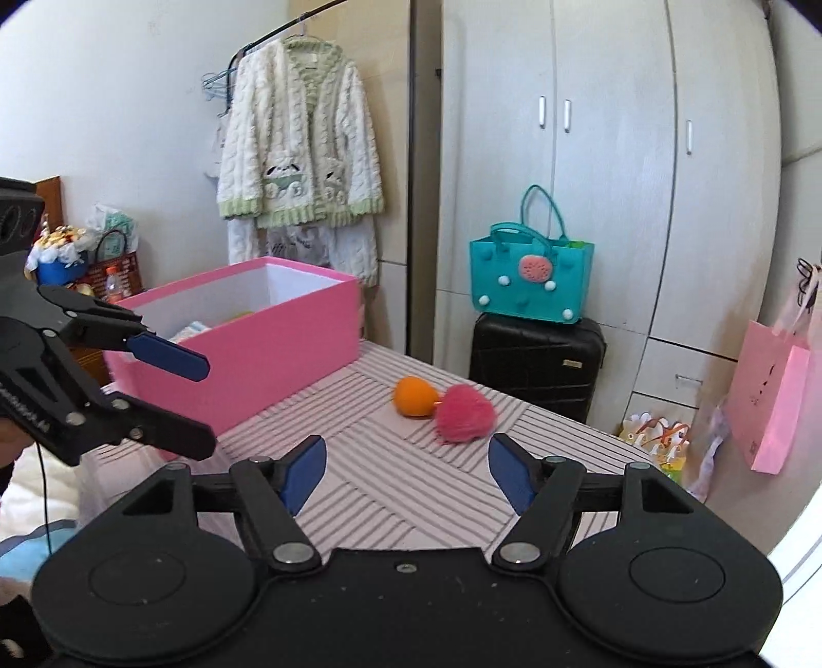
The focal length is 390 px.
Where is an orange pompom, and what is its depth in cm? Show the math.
Location: (415, 397)
Endpoints: (393, 397), (438, 397)
Apparent size = 438 - 393 = 45 px
True size ~ 4.5 cm
Depth = focal length * true size / apparent size = 390 * 4.5 / 45 = 39.0 cm
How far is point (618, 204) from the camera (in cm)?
87.1
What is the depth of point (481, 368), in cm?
102.7
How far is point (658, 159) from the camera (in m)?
0.757
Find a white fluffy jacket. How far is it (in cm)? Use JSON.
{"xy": [301, 147], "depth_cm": 101.7}
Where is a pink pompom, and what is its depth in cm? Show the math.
Location: (466, 416)
Endpoints: (435, 421), (492, 404)
Apparent size = sqrt((492 - 435)**2 + (421 - 404)**2) = 59 px
True size ~ 5.7 cm
Depth = focal length * true size / apparent size = 390 * 5.7 / 59 = 37.7 cm
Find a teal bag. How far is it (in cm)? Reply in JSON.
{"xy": [523, 274], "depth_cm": 90.3}
